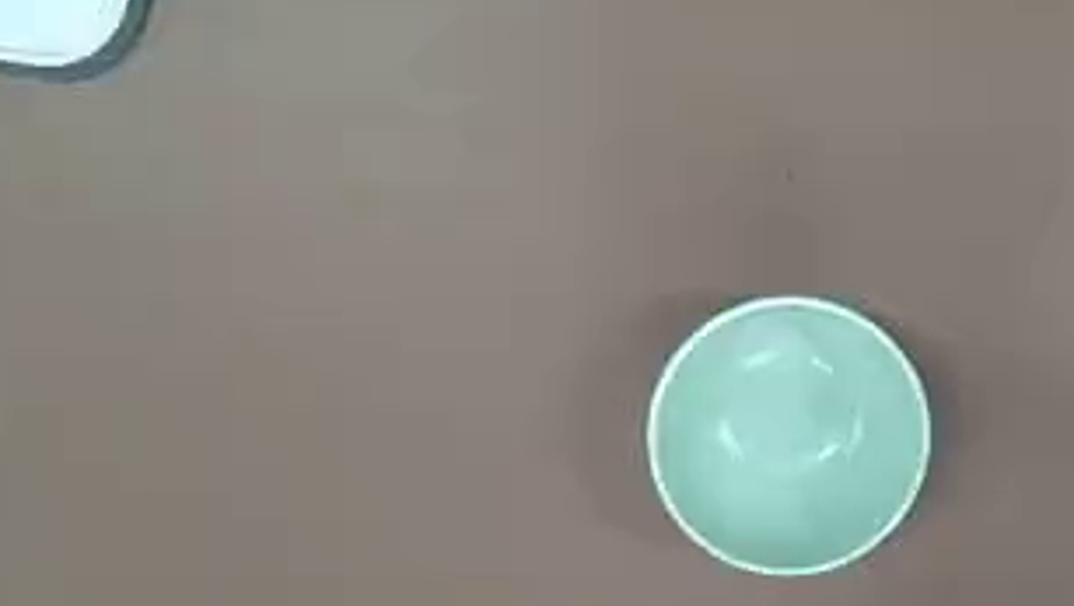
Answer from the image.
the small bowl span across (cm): 13
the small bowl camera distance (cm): 62
